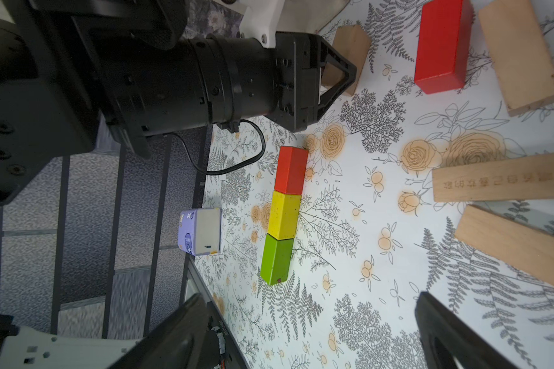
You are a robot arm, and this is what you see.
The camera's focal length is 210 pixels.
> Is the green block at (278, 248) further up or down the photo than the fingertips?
up
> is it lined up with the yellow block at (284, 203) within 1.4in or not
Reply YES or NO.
NO
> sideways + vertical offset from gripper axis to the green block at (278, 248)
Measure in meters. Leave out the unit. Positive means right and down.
(-0.043, 0.122)
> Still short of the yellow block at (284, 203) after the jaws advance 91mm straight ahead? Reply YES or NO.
YES
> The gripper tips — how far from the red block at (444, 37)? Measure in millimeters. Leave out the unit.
190
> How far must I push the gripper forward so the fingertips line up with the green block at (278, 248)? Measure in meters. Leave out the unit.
0.164
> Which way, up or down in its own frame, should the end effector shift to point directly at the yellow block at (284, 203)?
down
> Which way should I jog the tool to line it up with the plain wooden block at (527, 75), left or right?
right
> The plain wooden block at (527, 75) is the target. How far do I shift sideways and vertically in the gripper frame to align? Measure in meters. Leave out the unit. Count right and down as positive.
(0.135, -0.084)
